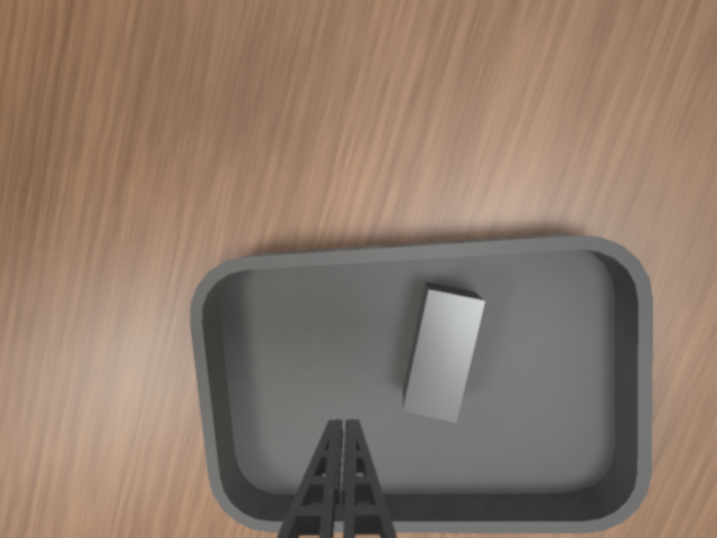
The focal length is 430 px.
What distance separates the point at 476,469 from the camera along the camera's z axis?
279 millimetres

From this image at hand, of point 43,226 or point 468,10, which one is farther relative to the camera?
point 43,226

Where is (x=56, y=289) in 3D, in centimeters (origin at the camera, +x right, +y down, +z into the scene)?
(-20.8, 1.4, 29.4)

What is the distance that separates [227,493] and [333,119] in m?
0.244

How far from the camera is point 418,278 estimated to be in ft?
0.876

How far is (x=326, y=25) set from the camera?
25.7 centimetres

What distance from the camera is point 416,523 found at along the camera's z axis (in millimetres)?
259

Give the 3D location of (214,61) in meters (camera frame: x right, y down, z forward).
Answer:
(-0.089, -0.129, 0.266)

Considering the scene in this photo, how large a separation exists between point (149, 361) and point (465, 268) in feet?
0.727

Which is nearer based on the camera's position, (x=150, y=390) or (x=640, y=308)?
(x=640, y=308)

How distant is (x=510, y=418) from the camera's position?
273 mm

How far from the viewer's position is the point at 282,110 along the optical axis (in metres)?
0.265

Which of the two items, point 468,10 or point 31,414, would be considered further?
point 31,414

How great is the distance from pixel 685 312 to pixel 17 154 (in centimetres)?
43.8

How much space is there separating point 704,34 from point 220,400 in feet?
1.171

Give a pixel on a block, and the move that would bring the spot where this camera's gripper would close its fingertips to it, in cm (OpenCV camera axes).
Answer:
(441,351), offset (5.2, -1.2, 8.2)

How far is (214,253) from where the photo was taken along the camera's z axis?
281 millimetres

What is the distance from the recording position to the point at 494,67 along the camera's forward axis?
0.823 feet

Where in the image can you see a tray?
[351,355]
